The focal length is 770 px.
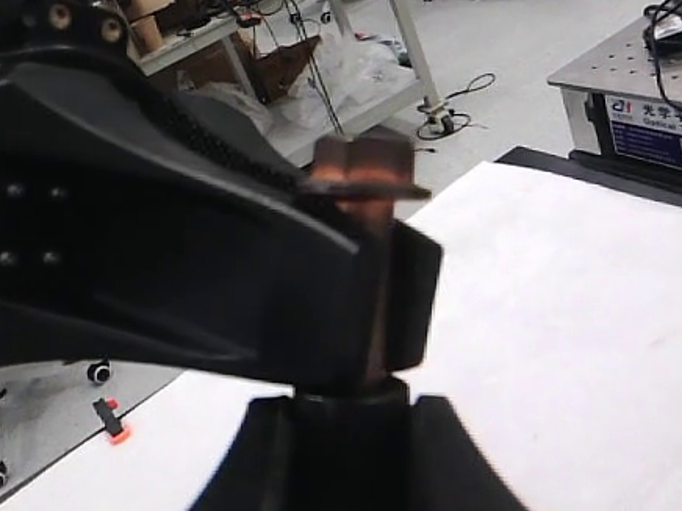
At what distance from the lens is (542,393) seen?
0.525 metres

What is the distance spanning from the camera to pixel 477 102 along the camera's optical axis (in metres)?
2.709

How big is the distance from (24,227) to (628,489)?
40.4 centimetres

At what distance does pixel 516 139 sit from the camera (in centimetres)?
238.5

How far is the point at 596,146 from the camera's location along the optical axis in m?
0.800

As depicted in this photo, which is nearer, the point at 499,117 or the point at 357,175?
the point at 357,175

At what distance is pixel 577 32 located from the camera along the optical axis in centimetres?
285.2

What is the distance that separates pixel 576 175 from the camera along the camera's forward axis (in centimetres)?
75.8

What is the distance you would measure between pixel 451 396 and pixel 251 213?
466mm

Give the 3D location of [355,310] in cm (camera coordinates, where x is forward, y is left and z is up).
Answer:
(10.5, -0.2, -0.7)

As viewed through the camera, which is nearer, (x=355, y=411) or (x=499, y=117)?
(x=355, y=411)

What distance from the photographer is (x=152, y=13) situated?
2.378 meters

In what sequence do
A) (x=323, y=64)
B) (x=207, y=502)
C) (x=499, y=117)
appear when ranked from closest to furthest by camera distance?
(x=207, y=502) → (x=499, y=117) → (x=323, y=64)

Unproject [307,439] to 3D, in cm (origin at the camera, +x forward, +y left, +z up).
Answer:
(10.5, 0.5, -2.5)

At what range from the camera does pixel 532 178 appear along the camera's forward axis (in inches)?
29.37

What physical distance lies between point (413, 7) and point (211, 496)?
402.0 centimetres

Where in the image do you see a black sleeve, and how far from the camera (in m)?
(349,507), 0.104 m

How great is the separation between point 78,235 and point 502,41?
3.137 metres
